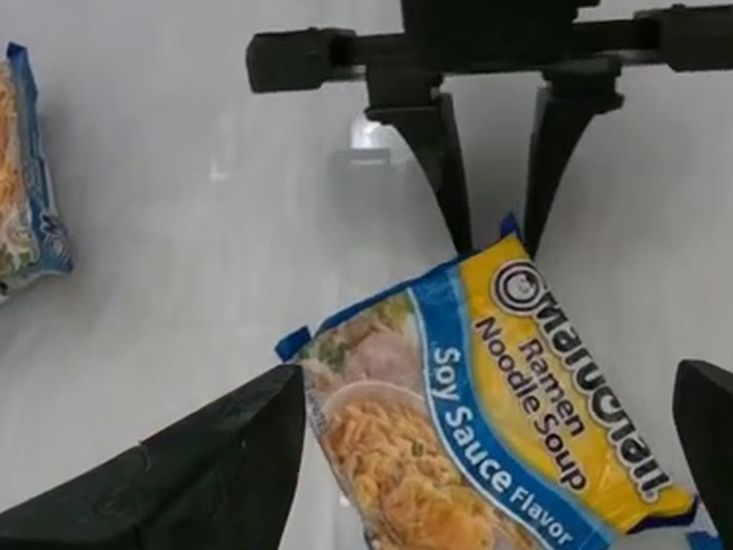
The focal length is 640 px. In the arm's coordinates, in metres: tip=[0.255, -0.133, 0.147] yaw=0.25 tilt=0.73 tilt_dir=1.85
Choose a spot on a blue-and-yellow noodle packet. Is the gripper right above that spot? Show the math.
Blue-and-yellow noodle packet: at (497, 466)
Going straight down, the gripper lands at: (483, 469)
Gap right in the image ≈ 0.005 m
Gap up in the image ≈ 0.001 m
Image right, in the arm's axes = (cos(yaw), sin(yaw)) = (cos(0.25), sin(0.25)) = (0.969, 0.247)
Image up, in the arm's axes = (-sin(yaw), cos(yaw)) = (-0.247, 0.969)
Move = gap right × image right + gap up × image up = 0.005 × (0.969, 0.247) + 0.001 × (-0.247, 0.969) = (0.005, 0.002) m
New position = tip + move = (0.255, -0.133) + (0.005, 0.002) = (0.260, -0.131) m
Length of the move = √(0.005² + 0.002²) = 0.005 m
Lined up (within 0.02 m)? 0.005 < 0.02, so yes
